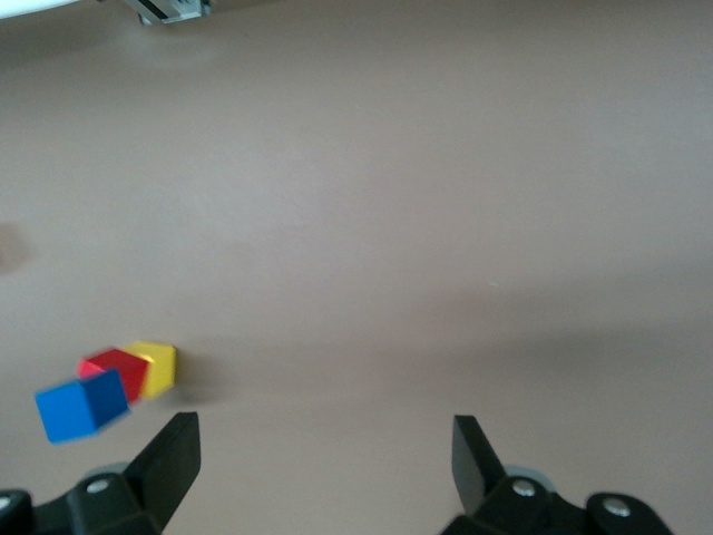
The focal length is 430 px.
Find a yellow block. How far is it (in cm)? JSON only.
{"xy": [159, 356], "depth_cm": 50.7}
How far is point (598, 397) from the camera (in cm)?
48.1
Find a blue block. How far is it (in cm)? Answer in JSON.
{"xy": [78, 407], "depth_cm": 39.6}
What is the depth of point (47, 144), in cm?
52.4
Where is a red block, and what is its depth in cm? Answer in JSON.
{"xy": [132, 368], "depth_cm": 46.3}
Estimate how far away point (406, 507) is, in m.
0.518
